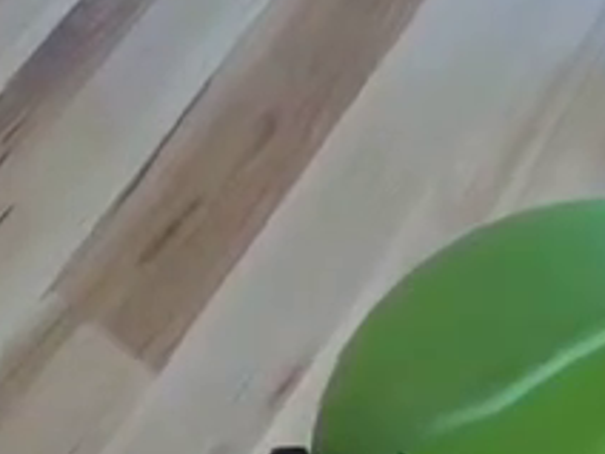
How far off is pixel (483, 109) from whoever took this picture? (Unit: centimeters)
about 35 cm
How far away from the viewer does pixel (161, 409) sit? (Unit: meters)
about 0.28 m
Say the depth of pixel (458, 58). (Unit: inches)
about 14 in
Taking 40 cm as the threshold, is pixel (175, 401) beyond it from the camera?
no
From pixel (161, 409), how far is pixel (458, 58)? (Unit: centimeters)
about 17 cm
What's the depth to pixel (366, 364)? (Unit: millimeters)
about 103 mm
